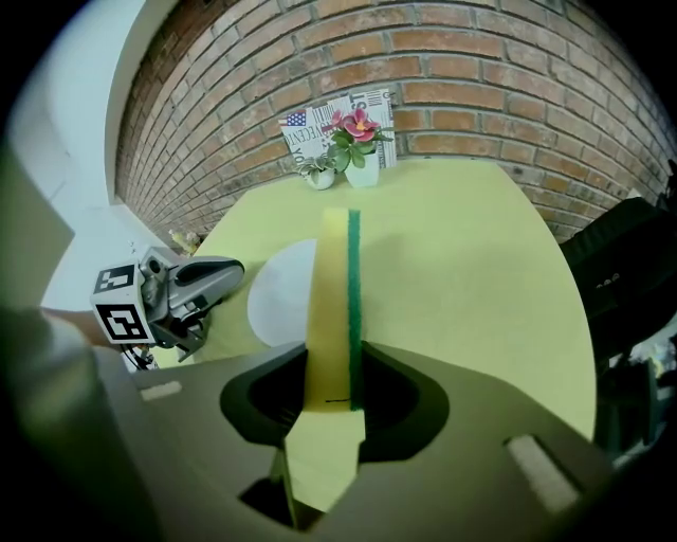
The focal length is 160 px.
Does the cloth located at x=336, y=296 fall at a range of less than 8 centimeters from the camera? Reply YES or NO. NO
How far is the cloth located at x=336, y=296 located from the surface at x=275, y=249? around 20.7 centimeters
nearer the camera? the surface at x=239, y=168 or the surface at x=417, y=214 the surface at x=417, y=214
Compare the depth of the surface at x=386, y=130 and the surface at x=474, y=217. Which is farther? the surface at x=386, y=130
